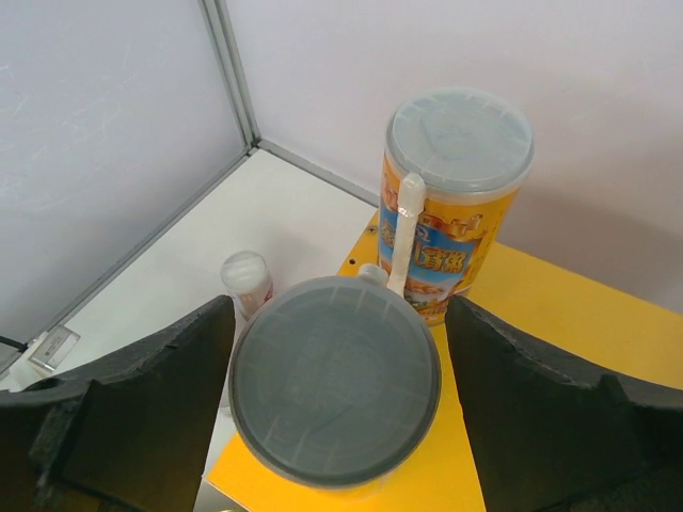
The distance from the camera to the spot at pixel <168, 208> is 836 mm.
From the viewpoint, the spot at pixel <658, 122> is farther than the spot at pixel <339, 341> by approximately 299 mm.
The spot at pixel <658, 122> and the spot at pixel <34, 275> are 882 mm apart.
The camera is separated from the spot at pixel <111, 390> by 70 mm.
